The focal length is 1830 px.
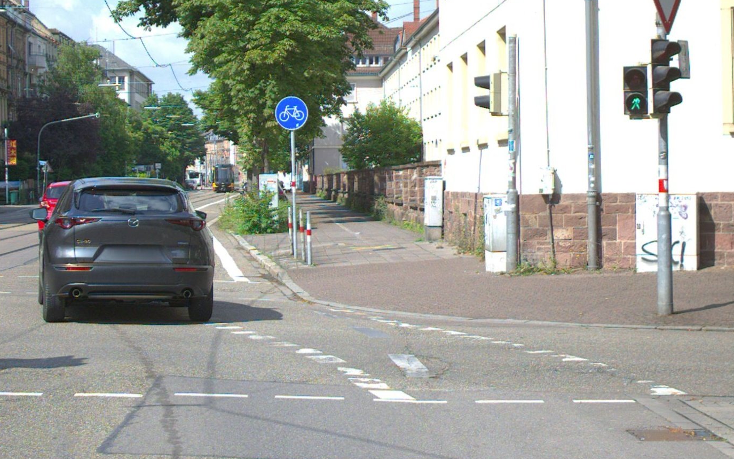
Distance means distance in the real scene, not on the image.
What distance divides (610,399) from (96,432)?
397cm

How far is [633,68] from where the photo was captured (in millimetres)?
24698

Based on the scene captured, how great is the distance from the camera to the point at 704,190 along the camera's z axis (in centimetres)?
2448

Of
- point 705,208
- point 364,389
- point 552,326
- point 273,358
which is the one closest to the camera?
point 364,389

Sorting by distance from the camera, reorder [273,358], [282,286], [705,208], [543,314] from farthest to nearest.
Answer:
[282,286]
[705,208]
[543,314]
[273,358]

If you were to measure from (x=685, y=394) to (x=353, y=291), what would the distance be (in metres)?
12.0

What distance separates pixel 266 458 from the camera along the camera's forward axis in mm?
10248

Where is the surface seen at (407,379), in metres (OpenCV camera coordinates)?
(0.32, 1.16, 14.28)

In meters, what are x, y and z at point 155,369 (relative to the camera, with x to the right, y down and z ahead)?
(-1.67, 1.10, 14.40)

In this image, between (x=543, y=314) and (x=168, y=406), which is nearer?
(x=168, y=406)

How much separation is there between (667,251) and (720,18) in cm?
313

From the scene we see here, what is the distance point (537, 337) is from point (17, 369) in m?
5.71

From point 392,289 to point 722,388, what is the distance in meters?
11.7

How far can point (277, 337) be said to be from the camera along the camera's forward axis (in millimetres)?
17359

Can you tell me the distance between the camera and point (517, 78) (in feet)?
90.8

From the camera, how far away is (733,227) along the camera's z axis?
2432 cm

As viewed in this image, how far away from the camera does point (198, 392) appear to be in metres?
13.1

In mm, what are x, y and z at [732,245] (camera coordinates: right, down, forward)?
(4822, 211, 24335)

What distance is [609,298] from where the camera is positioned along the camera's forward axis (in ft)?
73.0

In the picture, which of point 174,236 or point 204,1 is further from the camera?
point 204,1

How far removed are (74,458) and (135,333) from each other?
25.7 ft

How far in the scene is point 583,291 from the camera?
75.4 feet

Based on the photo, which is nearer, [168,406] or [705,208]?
[168,406]
